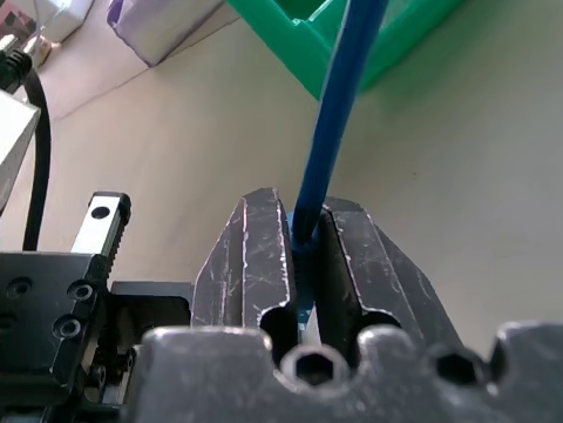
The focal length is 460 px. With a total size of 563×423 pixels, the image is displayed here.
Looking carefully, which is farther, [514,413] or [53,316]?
[53,316]

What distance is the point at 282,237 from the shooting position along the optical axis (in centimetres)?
7.6

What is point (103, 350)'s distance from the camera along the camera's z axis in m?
0.13

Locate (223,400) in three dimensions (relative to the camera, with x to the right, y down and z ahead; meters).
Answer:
(-0.006, 0.019, 0.047)

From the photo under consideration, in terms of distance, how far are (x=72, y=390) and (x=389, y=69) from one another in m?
0.14

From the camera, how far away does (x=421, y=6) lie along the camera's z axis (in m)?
0.15

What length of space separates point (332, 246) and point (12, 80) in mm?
83

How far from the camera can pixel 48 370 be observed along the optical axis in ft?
0.32

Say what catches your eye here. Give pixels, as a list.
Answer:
- blue cable (355, 46)

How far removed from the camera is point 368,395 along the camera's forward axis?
0.159 ft

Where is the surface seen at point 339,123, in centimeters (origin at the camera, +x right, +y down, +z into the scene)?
(0.9, -1.4, 7.4)

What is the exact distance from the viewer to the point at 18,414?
99mm

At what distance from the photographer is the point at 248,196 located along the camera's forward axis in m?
0.09

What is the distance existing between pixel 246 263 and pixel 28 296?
0.07 m

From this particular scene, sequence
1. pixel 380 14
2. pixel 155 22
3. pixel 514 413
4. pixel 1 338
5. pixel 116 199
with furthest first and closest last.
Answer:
pixel 155 22 > pixel 116 199 > pixel 1 338 > pixel 380 14 > pixel 514 413

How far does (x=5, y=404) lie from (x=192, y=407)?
7.4 centimetres

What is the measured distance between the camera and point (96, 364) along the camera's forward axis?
125 mm

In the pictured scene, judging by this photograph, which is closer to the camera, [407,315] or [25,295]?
[407,315]
